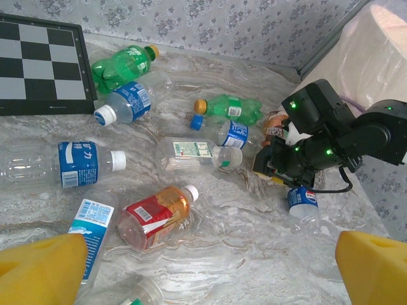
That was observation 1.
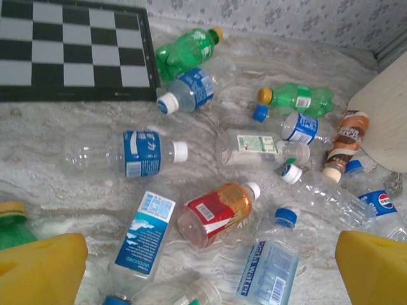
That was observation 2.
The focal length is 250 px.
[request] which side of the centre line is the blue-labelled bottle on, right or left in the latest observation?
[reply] Right
